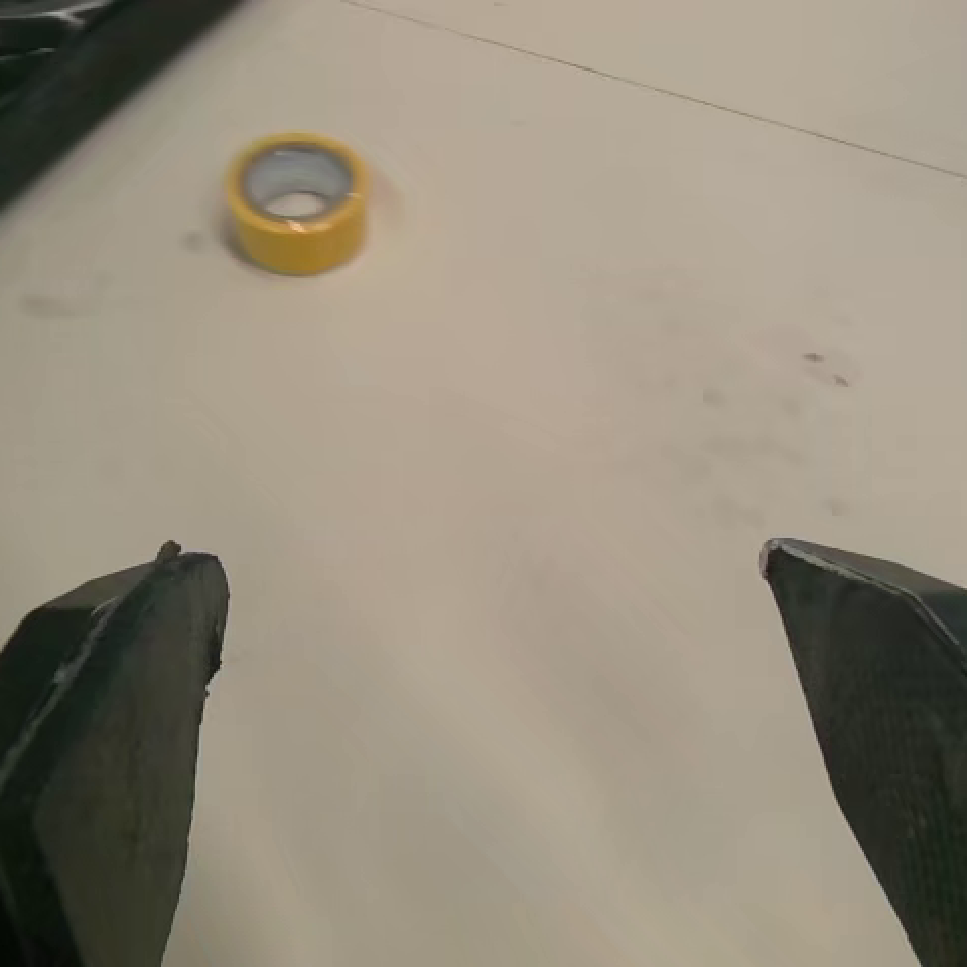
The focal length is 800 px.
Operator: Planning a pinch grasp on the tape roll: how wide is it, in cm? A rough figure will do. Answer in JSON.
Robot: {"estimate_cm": 4}
